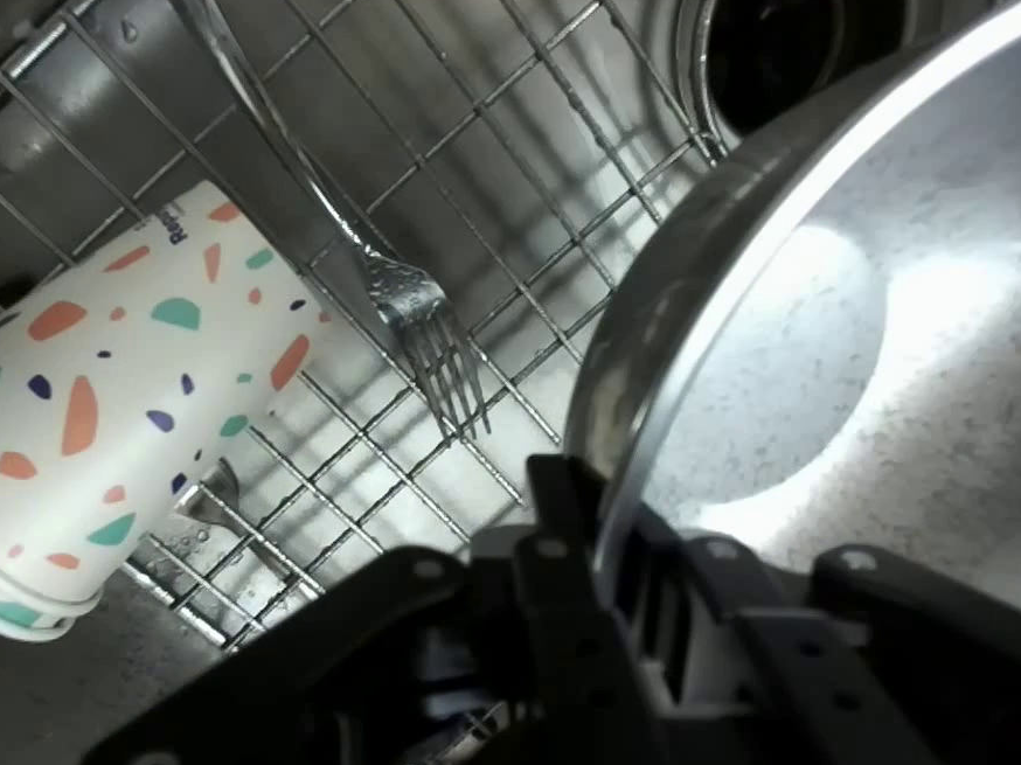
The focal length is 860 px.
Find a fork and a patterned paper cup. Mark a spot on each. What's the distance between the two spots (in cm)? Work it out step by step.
Fork: pixel (408, 292), depth ~ 30.2 cm
Patterned paper cup: pixel (92, 403), depth ~ 21.7 cm
Difference in the image plane ~ 8.9 cm
Depth difference = 30.2 - 21.7 = 8.5 cm
Distance = sqrt(difference in the image plane**2 + depth difference**2) = sqrt(8.9**2 + 8.5**2) = 12.3 cm
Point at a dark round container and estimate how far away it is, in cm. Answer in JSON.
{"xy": [770, 53], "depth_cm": 28.0}
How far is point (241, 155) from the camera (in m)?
0.287
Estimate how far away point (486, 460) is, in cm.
34.3
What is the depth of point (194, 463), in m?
0.240
